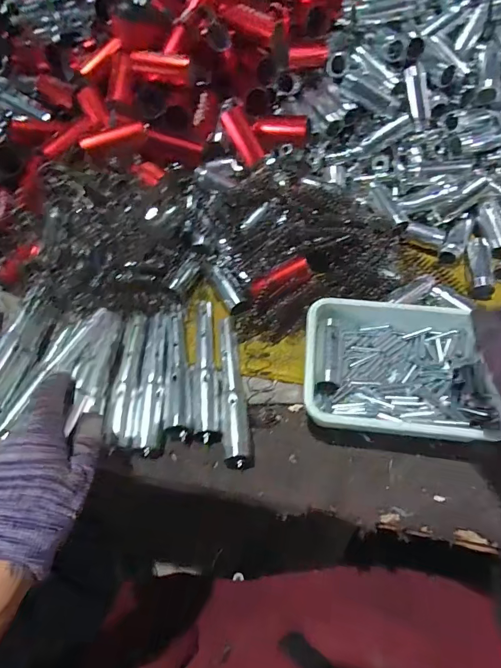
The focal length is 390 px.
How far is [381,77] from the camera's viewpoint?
0.459m

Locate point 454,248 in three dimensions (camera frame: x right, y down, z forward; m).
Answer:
(0.231, -0.097, 0.440)

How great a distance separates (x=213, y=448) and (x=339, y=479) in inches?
4.50

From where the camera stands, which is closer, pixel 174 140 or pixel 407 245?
pixel 174 140

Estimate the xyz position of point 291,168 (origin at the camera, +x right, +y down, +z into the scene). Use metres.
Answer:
(0.050, -0.200, 0.472)

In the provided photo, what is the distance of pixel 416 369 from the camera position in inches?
14.86

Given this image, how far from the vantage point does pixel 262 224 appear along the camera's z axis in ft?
1.435

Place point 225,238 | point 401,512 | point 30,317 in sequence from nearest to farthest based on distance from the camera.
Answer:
point 401,512 < point 30,317 < point 225,238

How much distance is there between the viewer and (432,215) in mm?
454

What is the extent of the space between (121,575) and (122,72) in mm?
806

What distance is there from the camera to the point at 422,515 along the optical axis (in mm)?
326

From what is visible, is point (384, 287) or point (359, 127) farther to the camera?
point (359, 127)

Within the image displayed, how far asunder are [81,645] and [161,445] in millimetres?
571

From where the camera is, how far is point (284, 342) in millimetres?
409

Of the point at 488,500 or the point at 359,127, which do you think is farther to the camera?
the point at 359,127

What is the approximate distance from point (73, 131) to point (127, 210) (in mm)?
96

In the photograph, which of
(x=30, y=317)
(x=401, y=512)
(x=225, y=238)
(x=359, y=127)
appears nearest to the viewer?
(x=401, y=512)

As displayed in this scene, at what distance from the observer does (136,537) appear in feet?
2.483

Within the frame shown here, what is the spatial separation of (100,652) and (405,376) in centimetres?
72.4

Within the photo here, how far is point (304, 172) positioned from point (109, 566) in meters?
0.751

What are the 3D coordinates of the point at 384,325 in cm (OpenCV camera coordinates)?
(13.8, -0.9, 40.2)

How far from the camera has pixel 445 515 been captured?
0.325 metres

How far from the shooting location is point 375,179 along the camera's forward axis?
1.570 ft
